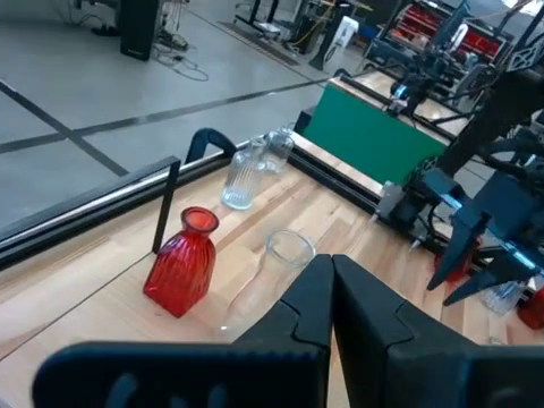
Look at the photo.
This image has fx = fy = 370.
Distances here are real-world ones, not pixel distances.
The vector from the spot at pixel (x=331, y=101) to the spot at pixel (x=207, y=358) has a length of 1.8m.
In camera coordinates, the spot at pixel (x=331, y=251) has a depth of 0.7m.
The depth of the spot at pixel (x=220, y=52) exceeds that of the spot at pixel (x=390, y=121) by 2.8m.
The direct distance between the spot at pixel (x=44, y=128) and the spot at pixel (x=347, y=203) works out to 2.0m.
